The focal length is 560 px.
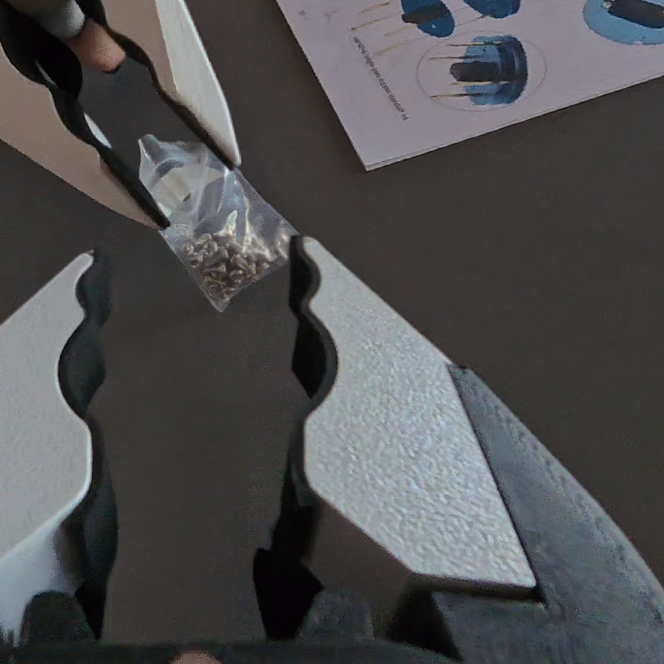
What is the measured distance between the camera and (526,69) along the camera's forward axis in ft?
0.764

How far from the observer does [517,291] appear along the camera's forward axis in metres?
0.189

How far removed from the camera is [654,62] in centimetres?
23.0

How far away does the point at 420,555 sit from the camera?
71 mm

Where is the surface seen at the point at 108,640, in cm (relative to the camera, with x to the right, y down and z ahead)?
(-6.1, 8.2, 14.5)

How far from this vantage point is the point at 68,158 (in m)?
0.144

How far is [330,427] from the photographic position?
0.085m

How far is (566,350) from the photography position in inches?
7.10

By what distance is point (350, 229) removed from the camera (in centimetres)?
20.3

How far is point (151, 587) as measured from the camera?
0.151 meters
